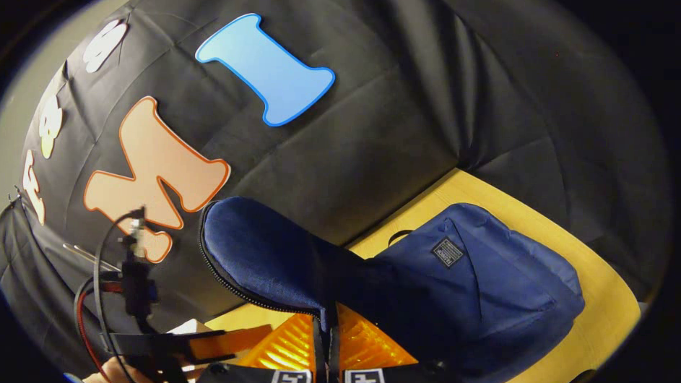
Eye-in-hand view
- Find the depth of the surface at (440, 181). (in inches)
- 20.6 in
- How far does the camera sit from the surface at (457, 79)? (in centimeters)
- 39.2 cm
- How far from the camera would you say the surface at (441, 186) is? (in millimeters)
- 504 mm
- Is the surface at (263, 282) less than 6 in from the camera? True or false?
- true
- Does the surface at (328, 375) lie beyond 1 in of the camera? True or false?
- true
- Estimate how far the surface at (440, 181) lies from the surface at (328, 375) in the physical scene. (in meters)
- 0.533 m
